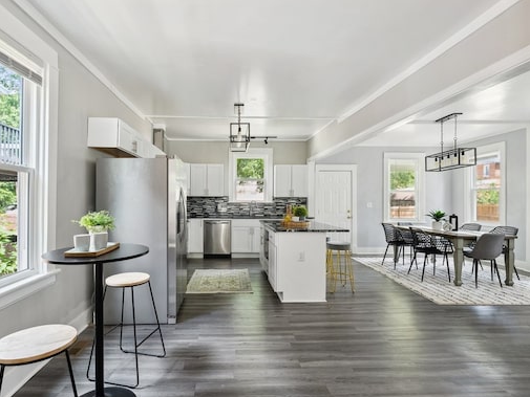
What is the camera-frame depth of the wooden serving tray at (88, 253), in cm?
177.1
